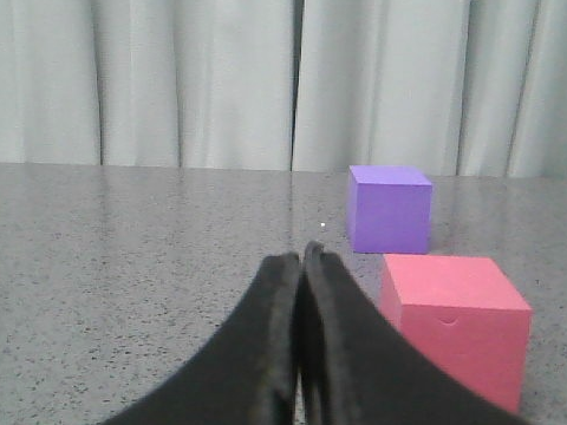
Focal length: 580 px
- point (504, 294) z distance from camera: 28 centimetres
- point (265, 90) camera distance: 71 centimetres
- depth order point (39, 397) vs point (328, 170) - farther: point (328, 170)
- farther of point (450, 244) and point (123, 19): point (123, 19)
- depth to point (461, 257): 32 centimetres
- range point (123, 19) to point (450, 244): 47 centimetres
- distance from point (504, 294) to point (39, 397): 23 centimetres
